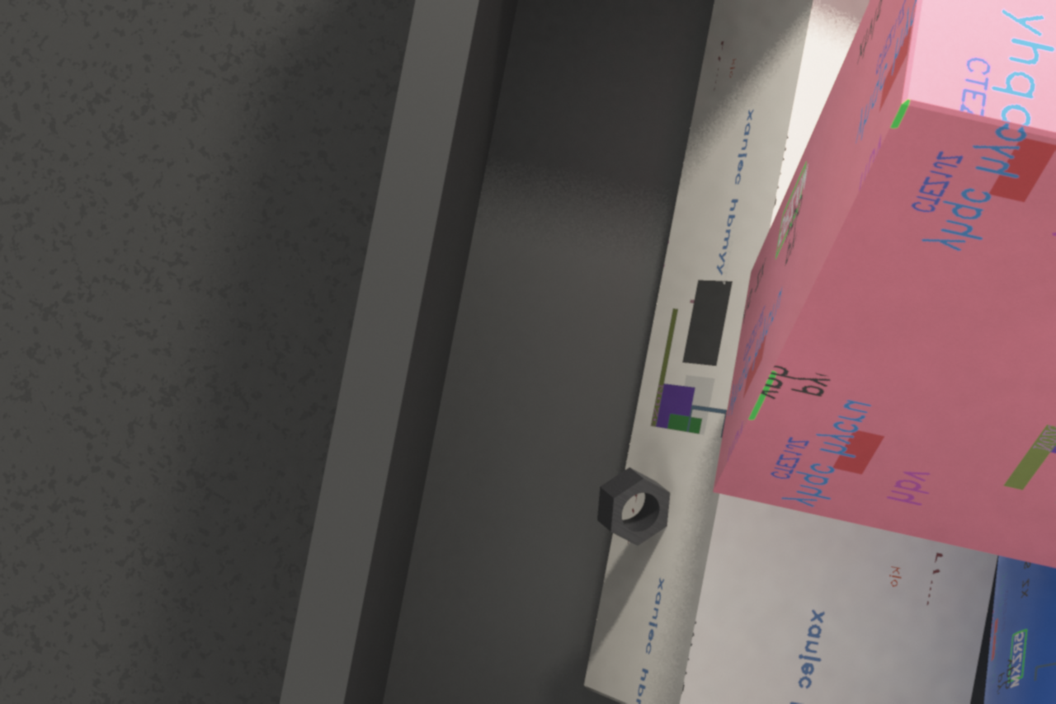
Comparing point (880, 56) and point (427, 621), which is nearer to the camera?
point (880, 56)

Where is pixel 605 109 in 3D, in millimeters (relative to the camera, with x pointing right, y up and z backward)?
(22, 67, -855)

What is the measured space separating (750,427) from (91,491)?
256 mm

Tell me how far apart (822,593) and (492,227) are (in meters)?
0.152

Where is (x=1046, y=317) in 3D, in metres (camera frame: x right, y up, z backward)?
(0.100, 0.007, -0.597)

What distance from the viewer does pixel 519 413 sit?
0.853 metres

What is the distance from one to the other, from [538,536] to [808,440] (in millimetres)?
195

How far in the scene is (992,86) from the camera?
53.9 cm

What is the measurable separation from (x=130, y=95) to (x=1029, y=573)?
0.954 feet

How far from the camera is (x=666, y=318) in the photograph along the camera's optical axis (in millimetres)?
818

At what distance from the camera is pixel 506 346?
85.3 cm

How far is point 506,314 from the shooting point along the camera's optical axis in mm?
853

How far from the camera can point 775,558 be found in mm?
765

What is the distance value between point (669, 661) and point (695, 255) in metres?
0.109

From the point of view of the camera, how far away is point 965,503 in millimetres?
682

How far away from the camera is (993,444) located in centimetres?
65.2

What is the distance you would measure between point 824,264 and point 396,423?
0.130 metres

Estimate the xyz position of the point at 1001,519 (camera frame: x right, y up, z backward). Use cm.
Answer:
(10.5, -3.7, -68.7)

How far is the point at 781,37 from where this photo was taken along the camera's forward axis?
2.552 feet

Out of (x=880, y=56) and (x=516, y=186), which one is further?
(x=516, y=186)
